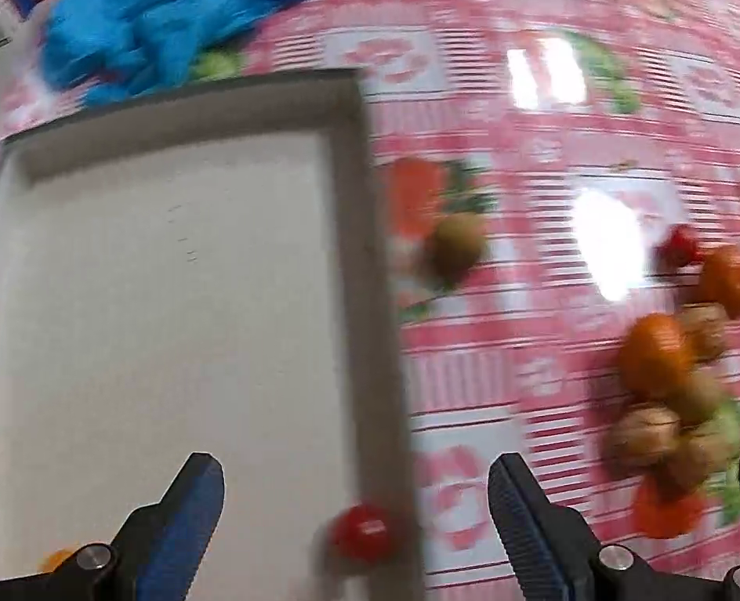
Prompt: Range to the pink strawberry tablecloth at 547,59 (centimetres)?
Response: roughly 27.8 cm

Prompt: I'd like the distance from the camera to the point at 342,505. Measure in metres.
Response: roughly 0.183 m

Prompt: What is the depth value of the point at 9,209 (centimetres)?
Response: roughly 21.8 cm

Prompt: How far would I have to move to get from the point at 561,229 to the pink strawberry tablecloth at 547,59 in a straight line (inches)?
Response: roughly 5.3 in

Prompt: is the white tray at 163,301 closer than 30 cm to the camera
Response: yes

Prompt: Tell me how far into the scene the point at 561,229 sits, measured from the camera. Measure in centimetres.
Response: roughly 23.2 cm

